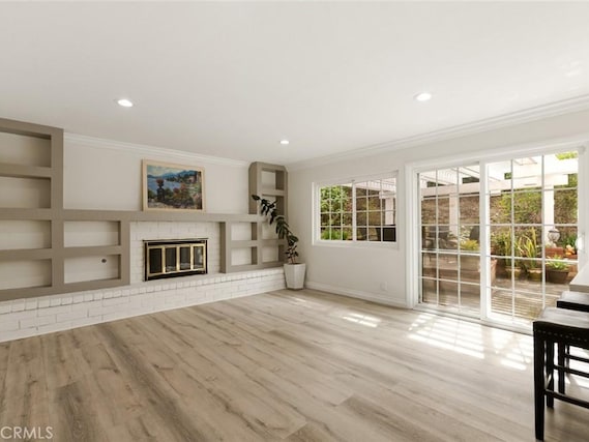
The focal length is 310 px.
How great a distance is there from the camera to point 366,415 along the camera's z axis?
6.27 ft

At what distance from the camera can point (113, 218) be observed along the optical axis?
162 inches

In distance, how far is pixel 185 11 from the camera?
1.72 metres

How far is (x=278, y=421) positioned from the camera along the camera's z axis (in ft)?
6.10

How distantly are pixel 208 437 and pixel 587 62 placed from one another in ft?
11.8

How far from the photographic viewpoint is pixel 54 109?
10.3 ft

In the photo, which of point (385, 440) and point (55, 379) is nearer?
point (385, 440)

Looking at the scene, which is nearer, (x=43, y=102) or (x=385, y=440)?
(x=385, y=440)

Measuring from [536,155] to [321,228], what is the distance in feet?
10.9

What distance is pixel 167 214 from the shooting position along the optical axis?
15.0 feet

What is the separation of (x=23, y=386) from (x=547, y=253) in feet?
15.9

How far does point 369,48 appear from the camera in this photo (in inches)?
81.0

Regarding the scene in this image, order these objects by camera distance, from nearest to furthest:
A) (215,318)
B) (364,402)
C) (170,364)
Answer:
(364,402) < (170,364) < (215,318)

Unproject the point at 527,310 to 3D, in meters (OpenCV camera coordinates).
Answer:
(2.56, 0.98, 3.34)

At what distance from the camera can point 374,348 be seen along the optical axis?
2925mm

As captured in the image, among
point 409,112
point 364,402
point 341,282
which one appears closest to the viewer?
point 364,402

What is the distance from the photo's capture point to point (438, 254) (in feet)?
13.4

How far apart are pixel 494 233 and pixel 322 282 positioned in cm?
282

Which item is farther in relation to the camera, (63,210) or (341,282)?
(341,282)

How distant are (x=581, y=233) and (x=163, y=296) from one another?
495 cm

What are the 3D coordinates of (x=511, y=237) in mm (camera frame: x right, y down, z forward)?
(2445, 188, 3421)

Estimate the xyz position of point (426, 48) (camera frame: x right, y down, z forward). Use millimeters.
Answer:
(891, -1162, 2052)

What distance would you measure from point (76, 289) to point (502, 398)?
452 cm
